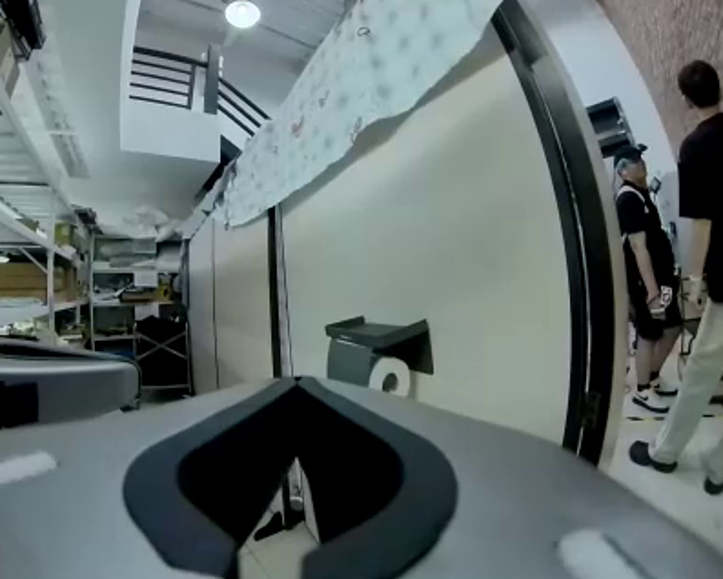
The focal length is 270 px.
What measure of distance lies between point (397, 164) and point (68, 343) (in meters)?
2.85

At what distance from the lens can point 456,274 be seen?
0.42m

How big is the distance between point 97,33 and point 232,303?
1779 mm

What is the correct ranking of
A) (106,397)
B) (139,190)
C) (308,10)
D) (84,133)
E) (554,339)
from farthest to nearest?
(308,10) > (139,190) > (84,133) > (554,339) > (106,397)

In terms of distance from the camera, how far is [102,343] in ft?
7.80

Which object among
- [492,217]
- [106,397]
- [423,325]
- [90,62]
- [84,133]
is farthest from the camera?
[84,133]

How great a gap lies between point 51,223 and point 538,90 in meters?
2.50

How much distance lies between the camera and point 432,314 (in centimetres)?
46.5

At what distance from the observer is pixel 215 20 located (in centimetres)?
279.9

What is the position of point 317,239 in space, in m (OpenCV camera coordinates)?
(-0.122, -0.142, 0.765)

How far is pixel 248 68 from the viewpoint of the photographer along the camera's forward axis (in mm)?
3543

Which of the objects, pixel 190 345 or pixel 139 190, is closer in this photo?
pixel 190 345

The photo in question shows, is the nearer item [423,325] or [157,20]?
[423,325]

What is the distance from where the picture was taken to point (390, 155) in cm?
49.6

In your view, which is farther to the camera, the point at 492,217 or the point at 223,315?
the point at 223,315

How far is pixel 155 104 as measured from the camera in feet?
6.31

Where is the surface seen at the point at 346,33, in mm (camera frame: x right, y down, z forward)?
(-7, -635, 517)

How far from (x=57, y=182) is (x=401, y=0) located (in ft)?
7.36

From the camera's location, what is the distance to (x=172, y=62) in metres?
2.10

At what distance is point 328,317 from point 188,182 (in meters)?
2.98

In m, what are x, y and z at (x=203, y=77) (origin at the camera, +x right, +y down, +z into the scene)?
(-1.903, -2.641, 2.427)

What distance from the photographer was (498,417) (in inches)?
15.00

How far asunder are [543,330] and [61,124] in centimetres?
369.1
